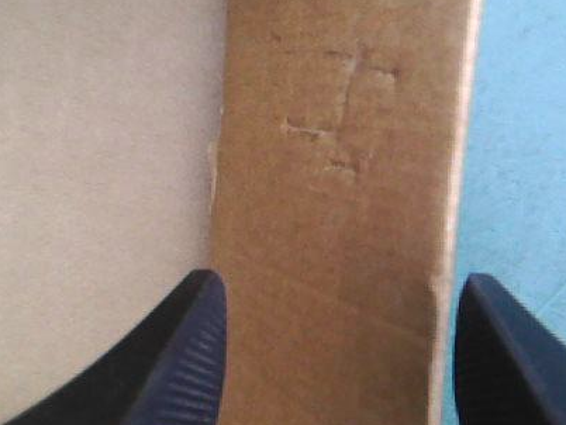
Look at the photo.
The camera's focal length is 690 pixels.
depth from camera for the spot at [38, 103]
Round it. Tell me briefly. Around 24 centimetres.
Depth to the spot at [187, 118], please. Round it. Tell me briefly. Around 24 centimetres.
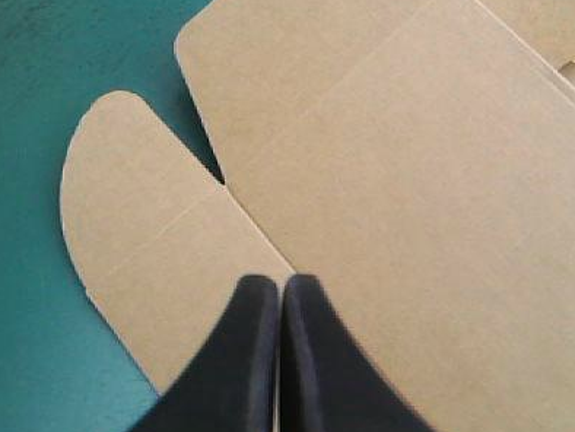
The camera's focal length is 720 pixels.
depth from camera for the spot at [44, 69]
Round it. Tell me briefly. Around 46 centimetres.
Depth to the spot at [170, 75], please. Round it. Tell me briefly. Around 47 centimetres.
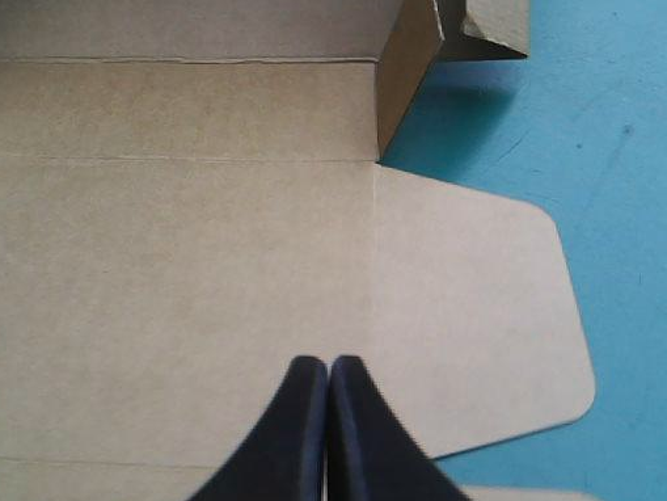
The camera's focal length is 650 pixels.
depth from camera for the spot at [381, 125]
Round it. Tell me briefly. Around 39 centimetres.
Depth to the spot at [518, 312], please. Round it. Tell me briefly. Around 32 centimetres.
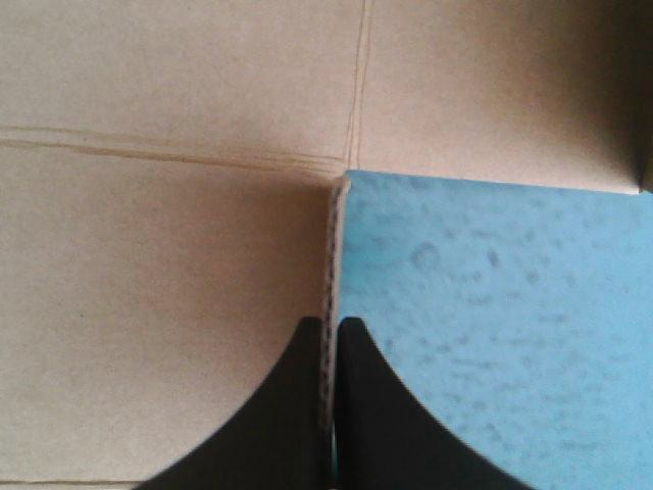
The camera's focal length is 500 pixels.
depth from camera for the spot at [380, 275]
Round it. Tell me briefly. Around 16 centimetres.
Depth to the spot at [117, 421], please. Round it. Tell me briefly. Around 15 centimetres.
